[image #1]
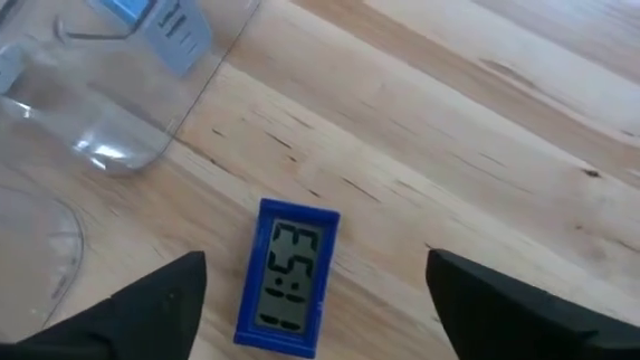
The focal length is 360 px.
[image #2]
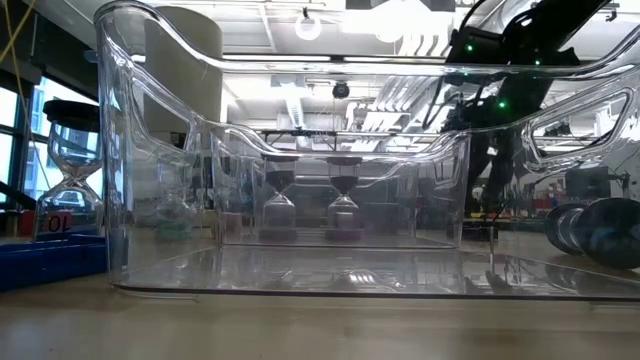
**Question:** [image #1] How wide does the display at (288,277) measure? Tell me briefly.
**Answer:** Somewhere near 0.034 meters.

